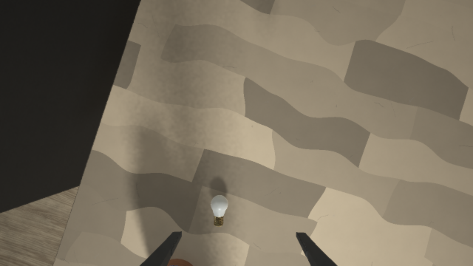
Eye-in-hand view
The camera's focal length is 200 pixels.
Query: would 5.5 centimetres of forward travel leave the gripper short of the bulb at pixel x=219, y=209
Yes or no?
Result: yes
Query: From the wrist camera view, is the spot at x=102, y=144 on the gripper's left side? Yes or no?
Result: yes
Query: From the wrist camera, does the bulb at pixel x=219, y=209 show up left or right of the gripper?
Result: Left, I think.
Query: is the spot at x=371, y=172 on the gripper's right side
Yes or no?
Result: yes
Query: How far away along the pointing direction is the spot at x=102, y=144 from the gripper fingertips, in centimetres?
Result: Approximately 14.1 centimetres.
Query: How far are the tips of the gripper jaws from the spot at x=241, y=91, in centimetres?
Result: Around 19.7 centimetres, I'd say.
